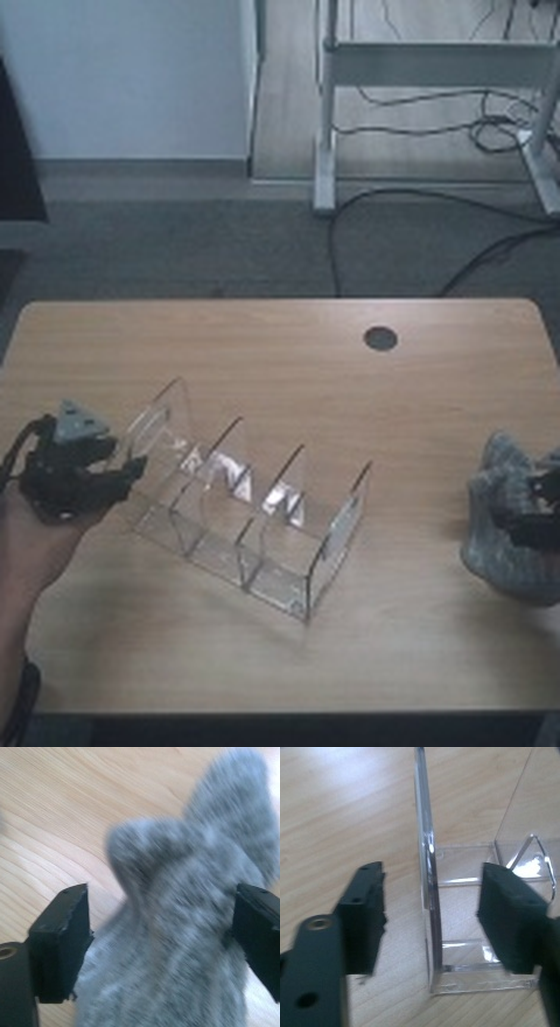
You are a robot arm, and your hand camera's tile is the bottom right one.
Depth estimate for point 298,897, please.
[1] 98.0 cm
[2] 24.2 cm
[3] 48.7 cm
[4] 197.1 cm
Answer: [2] 24.2 cm
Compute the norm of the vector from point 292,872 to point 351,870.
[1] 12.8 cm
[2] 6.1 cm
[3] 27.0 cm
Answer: [2] 6.1 cm
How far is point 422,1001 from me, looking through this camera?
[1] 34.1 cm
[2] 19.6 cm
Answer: [2] 19.6 cm
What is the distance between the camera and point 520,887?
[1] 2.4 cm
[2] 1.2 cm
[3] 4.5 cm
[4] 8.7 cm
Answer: [4] 8.7 cm
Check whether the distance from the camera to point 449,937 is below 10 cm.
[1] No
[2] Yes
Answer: [1] No
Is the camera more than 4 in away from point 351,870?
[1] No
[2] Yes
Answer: [2] Yes
